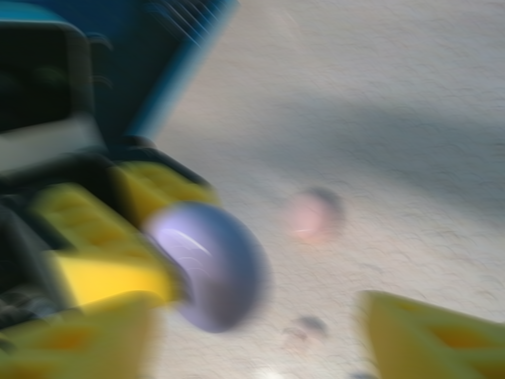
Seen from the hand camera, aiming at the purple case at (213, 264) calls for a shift up.
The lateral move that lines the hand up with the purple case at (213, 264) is 14mm to the left.
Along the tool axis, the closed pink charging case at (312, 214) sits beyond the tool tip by 197mm.
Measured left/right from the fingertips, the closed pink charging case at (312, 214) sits 55mm to the right.
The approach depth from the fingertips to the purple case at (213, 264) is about 6mm.
